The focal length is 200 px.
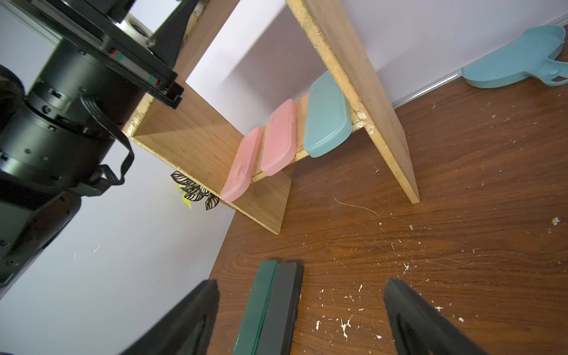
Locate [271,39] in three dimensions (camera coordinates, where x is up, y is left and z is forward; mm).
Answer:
(345, 60, 525)

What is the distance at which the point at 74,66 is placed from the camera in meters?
0.157

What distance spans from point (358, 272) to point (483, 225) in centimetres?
20.6

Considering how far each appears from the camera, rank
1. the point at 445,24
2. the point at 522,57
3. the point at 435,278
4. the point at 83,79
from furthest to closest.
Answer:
the point at 445,24 > the point at 522,57 > the point at 435,278 > the point at 83,79

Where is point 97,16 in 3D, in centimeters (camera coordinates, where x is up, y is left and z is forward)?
(10.9, 14.1, 14.2)

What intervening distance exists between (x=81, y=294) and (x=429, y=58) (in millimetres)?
1101

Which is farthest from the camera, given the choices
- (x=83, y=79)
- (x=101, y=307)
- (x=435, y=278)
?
(x=101, y=307)

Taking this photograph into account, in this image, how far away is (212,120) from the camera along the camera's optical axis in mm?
551

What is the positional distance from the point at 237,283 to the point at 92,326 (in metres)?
0.415

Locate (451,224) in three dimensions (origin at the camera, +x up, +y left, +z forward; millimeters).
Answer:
(-69, -255, 321)

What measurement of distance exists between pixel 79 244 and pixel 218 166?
18.88 inches

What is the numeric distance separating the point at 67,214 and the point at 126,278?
60.8 cm

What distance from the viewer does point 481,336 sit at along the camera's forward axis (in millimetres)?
238

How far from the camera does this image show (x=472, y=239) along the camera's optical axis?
0.293 metres

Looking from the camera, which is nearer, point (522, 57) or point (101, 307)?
point (522, 57)

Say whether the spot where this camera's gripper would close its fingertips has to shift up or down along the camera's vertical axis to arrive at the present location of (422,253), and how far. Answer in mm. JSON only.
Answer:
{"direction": "down", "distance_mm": 65}

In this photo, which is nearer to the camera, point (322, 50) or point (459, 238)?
point (322, 50)

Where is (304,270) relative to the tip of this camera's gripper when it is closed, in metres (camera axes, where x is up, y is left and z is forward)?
(-0.152, -0.026, 0.375)

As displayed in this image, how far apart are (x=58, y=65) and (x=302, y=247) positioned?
0.484 m

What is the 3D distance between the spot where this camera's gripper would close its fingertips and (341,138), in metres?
0.205

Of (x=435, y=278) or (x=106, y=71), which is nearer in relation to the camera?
(x=106, y=71)

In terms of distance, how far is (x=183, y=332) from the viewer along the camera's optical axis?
6.9 cm

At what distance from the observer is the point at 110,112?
0.566 feet

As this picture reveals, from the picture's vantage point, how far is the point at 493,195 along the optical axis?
0.998 feet

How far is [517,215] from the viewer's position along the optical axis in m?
0.274

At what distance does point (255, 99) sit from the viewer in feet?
2.210

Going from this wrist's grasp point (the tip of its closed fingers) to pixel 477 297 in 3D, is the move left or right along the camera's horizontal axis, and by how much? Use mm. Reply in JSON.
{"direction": "right", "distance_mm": 239}
